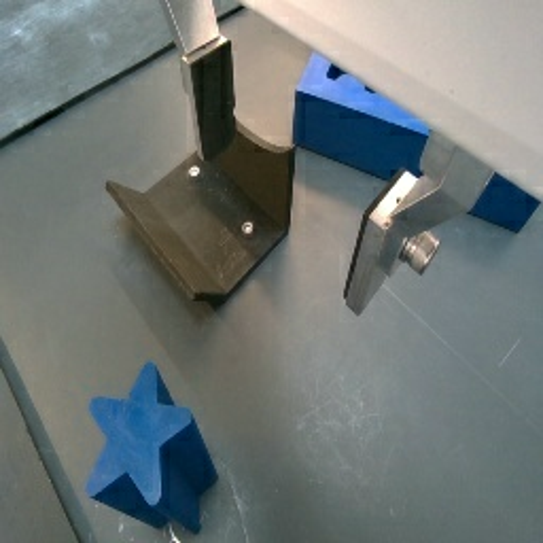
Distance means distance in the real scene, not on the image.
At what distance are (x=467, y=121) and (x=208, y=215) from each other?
25.8 cm

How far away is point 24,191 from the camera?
0.32 m

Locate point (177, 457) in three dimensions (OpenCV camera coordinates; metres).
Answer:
(-0.040, 0.063, 0.148)

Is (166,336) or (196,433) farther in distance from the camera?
(166,336)

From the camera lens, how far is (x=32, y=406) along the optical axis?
9.25 inches

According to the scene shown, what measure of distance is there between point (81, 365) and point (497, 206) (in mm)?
367

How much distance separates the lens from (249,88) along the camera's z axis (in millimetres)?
400

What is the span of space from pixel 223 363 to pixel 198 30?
17.1 cm

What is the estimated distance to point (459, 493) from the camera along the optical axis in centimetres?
21.2

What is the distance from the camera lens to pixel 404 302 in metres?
0.27

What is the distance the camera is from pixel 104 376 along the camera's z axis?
0.802 ft

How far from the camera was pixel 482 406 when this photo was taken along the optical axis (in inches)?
9.29

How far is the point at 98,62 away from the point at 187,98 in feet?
0.37

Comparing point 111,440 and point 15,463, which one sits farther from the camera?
point 15,463

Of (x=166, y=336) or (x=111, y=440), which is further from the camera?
(x=166, y=336)

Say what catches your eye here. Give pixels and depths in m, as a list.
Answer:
- peg [145,444]: 0.129 m

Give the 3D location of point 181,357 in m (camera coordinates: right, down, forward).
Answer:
(-0.064, 0.049, 0.252)

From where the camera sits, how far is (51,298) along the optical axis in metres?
0.27
